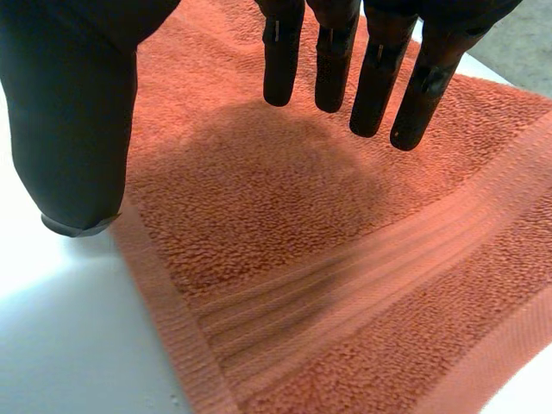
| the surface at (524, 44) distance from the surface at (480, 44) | 6.7cm |
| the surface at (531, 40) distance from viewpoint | 56.6cm |
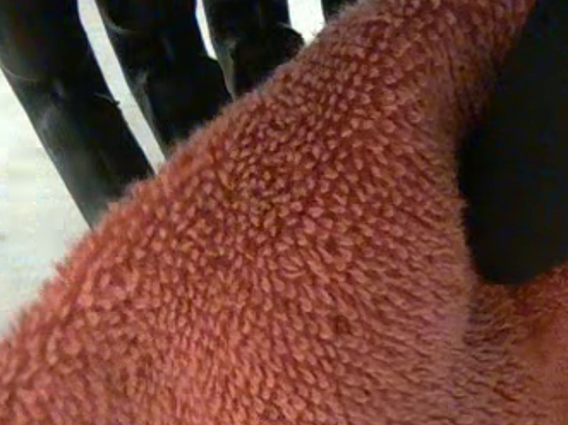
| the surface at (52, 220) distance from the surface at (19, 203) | 3.1cm |
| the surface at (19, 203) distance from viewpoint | 62.0cm |
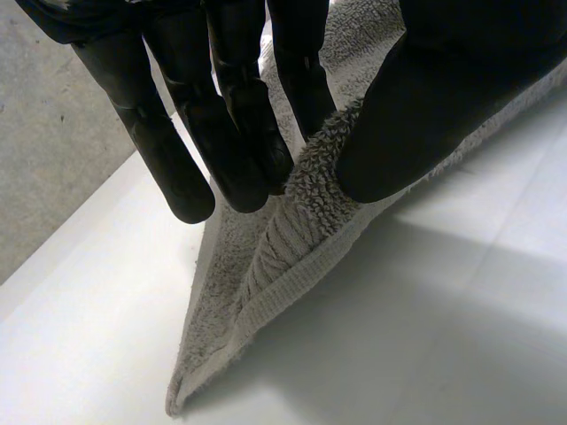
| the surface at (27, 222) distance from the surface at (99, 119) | 17.9cm |
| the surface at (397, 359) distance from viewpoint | 21.2cm |
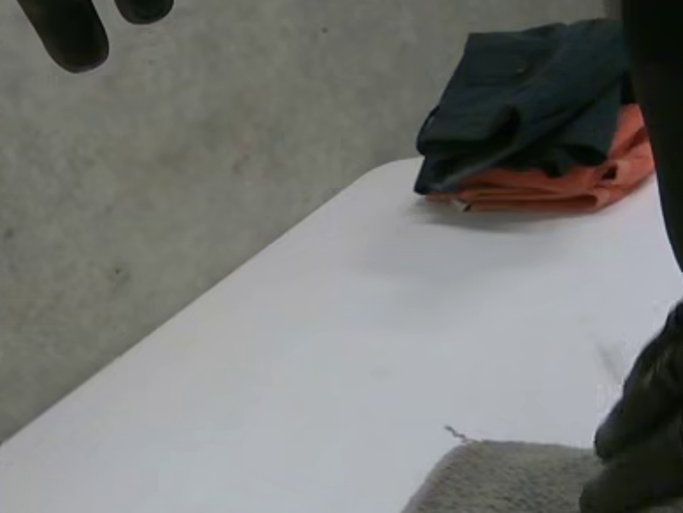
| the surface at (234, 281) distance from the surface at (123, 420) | 24.5cm |
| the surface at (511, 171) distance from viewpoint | 62.8cm |
